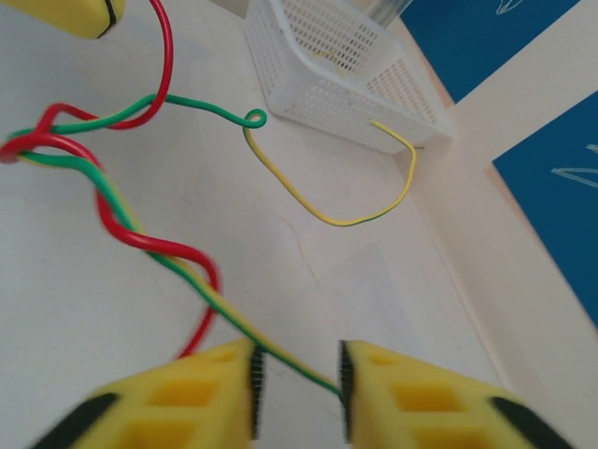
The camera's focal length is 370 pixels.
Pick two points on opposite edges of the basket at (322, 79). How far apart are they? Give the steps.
Physical size ≈ 34.5 cm
Edge pixels: (247, 35), (441, 103)
Size in pixels = √((441 - 247)² + (103 - 35)²) = 206 px
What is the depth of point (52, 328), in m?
0.223
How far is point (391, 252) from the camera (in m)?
0.500
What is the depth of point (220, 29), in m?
0.536
